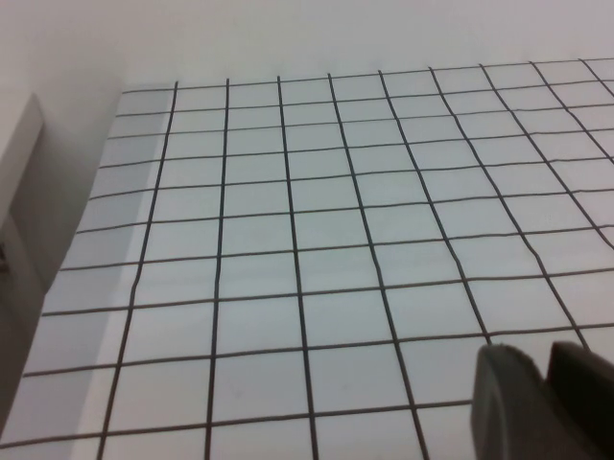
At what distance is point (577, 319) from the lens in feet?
1.034

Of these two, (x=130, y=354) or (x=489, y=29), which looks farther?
(x=489, y=29)

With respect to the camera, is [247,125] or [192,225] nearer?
[192,225]

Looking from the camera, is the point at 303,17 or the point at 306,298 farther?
the point at 303,17

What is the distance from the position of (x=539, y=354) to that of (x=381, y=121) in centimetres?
25.9

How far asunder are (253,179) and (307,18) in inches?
6.73

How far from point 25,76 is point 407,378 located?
42.9cm

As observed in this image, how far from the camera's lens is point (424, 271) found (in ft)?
1.141

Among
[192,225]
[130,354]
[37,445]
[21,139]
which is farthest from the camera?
[21,139]

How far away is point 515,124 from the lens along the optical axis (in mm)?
485

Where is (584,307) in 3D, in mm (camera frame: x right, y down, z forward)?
(155, 38, 322)

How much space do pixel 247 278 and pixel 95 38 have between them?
0.287 metres

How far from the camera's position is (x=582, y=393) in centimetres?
9.7

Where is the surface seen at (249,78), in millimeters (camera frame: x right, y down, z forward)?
(-50, -149, 540)

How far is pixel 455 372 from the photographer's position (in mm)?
290

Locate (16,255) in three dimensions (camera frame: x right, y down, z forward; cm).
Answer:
(-26.7, 1.6, 54.5)

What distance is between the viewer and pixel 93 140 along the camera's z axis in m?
0.560

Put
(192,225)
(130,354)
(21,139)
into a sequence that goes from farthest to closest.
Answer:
1. (21,139)
2. (192,225)
3. (130,354)

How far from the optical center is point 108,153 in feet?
1.515

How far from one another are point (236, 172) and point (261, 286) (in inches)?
4.99

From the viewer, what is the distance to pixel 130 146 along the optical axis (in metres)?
0.471

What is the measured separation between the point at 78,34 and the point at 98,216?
0.192m

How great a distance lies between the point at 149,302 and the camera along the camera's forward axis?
1.089 feet
